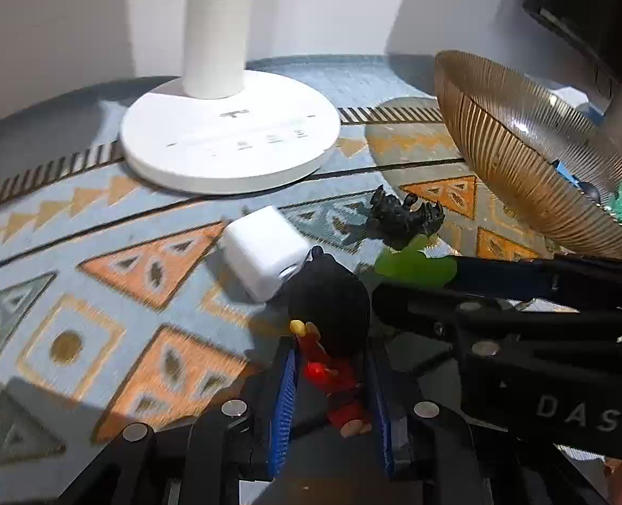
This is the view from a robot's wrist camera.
[request] Give me the direct distance from the patterned mat located at (63, 279) to the black creature toy located at (404, 220). In cm, please.
[reply] Just about 18.0 cm.
[request] Give me the depth of the black creature toy located at (404, 220). In cm, please.
[reply] Depth: 16.8 cm.
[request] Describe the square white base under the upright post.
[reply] The base is round, not square.
[request] How far back from the lens is the patterned mat located at (63, 279)? In cm, please.
[reply] Depth: 13.1 cm.
[request] Which one is farther, camera-wise: point (385, 244) or the white cube located at (265, 252)?
[reply] Point (385, 244) is deeper.
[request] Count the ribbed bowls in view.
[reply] There is one ribbed bowl.
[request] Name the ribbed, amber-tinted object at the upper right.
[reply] A bowl
